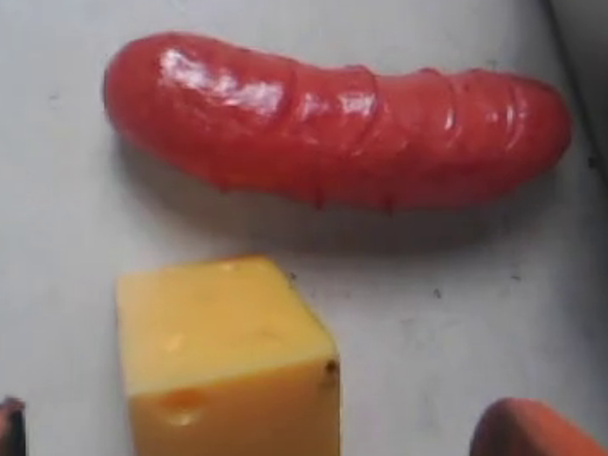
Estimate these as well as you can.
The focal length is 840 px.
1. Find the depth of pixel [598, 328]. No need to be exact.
8 inches
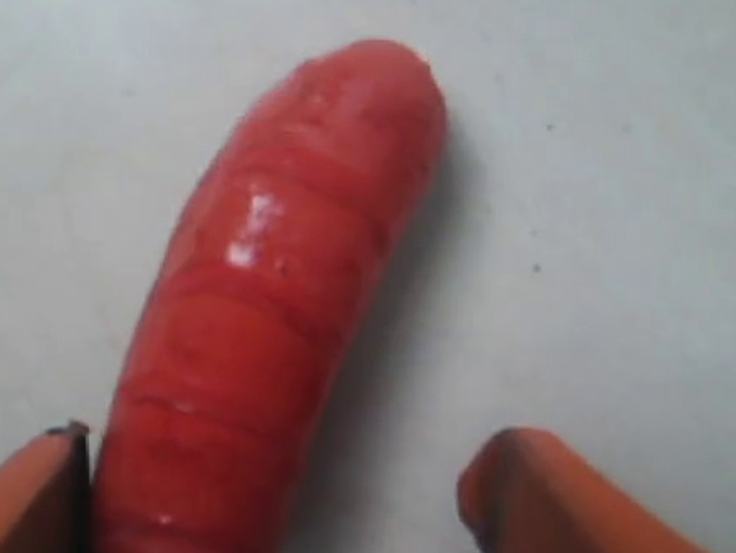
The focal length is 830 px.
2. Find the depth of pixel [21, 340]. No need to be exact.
5 inches
